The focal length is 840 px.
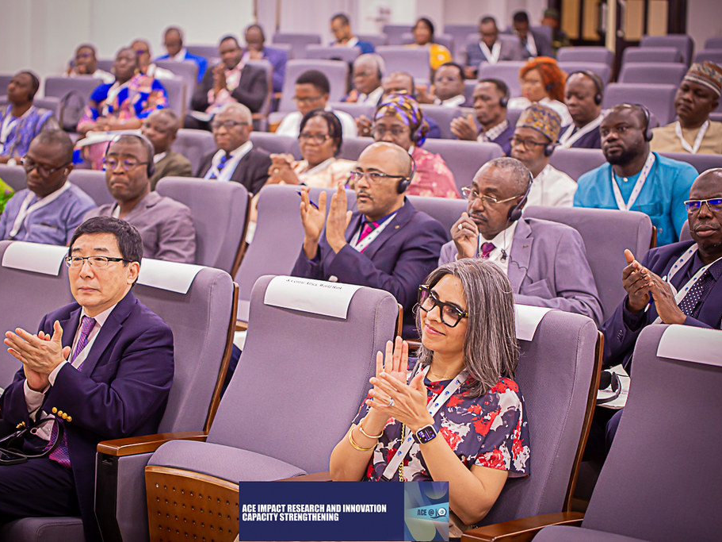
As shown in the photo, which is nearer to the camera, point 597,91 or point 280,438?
point 280,438

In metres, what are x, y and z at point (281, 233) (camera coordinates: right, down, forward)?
(-0.33, -0.15, 3.50)

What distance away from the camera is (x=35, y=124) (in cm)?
598

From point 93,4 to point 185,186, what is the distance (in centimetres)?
680

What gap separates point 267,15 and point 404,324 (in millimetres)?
8923

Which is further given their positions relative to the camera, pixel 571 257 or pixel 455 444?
pixel 571 257

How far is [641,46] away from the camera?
9723 millimetres

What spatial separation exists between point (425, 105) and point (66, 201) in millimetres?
3148

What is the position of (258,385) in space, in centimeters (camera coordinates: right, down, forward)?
(-28, 31, 229)

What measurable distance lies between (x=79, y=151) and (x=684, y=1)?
8.94 m

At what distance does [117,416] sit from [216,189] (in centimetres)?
168

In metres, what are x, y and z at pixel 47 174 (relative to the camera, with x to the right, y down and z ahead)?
(-1.39, -0.43, 3.73)

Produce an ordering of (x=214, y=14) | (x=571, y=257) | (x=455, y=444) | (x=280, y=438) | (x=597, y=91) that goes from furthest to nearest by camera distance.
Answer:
(x=214, y=14), (x=597, y=91), (x=571, y=257), (x=280, y=438), (x=455, y=444)

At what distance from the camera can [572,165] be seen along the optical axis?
406 centimetres

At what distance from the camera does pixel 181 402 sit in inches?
92.0

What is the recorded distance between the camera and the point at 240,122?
185 inches

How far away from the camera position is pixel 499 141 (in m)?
4.89

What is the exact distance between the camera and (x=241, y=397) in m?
2.31

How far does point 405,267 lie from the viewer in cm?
283

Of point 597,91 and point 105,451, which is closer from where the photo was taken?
point 105,451

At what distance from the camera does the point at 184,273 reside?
2476mm

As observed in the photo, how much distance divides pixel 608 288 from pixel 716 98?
2.25m

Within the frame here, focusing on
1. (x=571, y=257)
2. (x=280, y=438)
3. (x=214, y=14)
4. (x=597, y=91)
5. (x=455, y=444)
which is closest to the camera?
(x=455, y=444)
